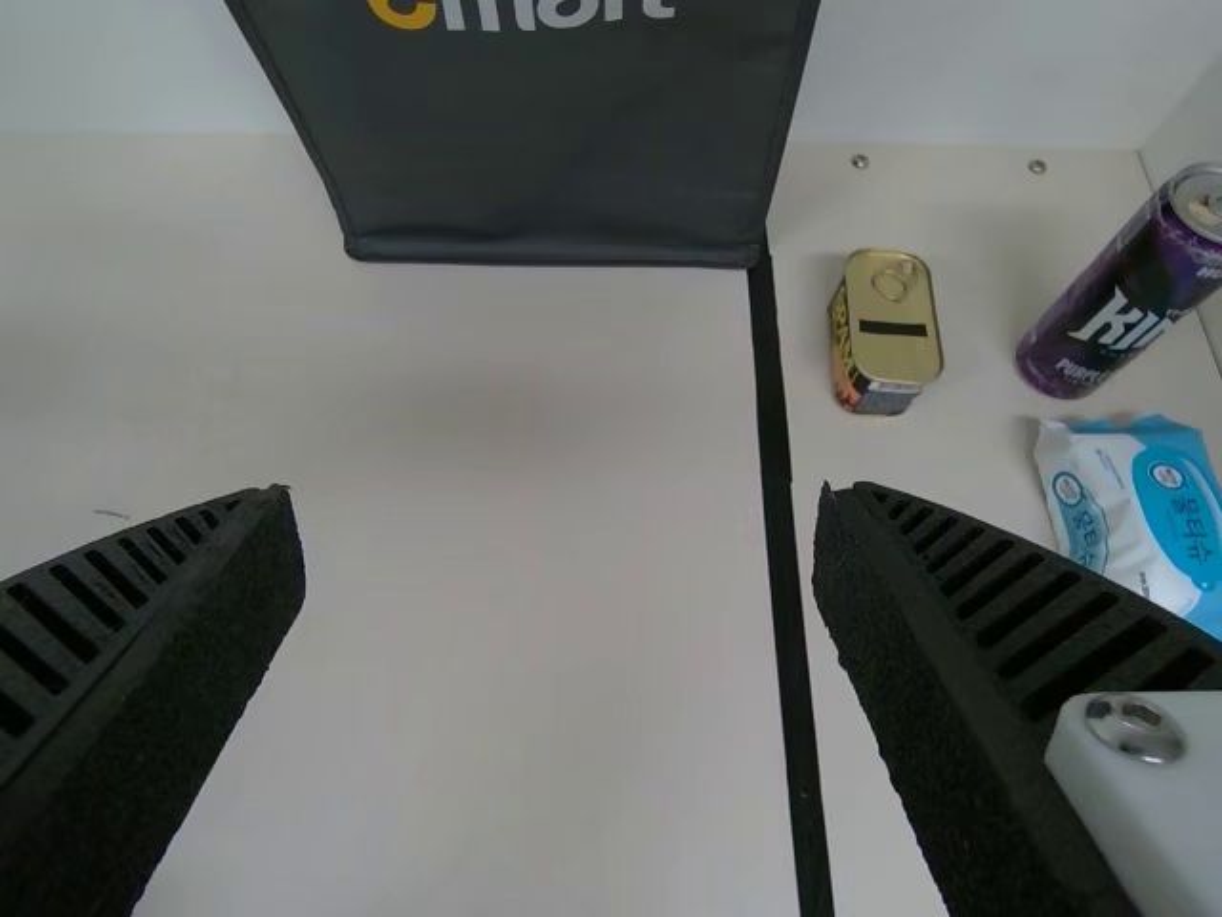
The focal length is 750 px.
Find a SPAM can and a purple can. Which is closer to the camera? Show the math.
SPAM can: pixel (884, 316), depth ~ 47.0 cm
Purple can: pixel (1159, 268), depth ~ 38.8 cm
Comparison: 38.8 < 47.0
Closer: purple can
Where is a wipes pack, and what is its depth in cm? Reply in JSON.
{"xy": [1131, 488], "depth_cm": 41.7}
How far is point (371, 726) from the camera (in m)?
0.41
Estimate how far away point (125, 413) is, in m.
0.48
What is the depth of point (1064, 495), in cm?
45.0
